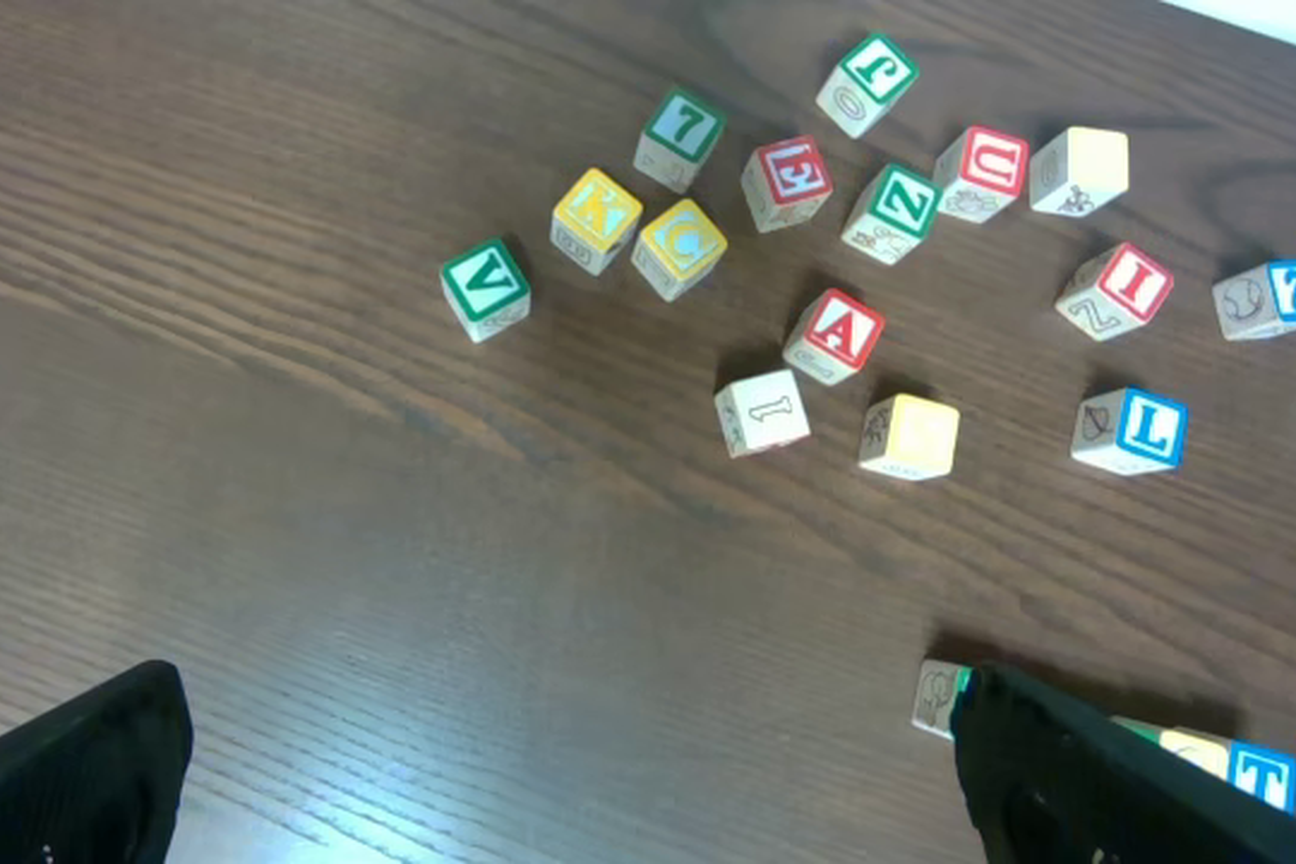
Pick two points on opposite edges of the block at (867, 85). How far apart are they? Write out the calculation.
Actual span ≈ 3.3 cm
Edge pixels: (841, 60), (891, 109)
Span in pixels = √((891 − 841)² + (109 − 60)²) = 70 px
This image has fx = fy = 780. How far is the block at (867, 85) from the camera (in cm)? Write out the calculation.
Distance from the camera = focal length × actual span / span in pixels = 780 × 3.3 / 70 = 36.8 cm
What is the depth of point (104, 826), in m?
0.081
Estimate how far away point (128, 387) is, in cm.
35.2
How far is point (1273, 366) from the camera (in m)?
0.391
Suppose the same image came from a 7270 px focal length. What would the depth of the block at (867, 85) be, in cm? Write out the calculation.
Distance from the camera = focal length × actual span / span in pixels = 7270 × 3.3 / 70 = 342.7 cm
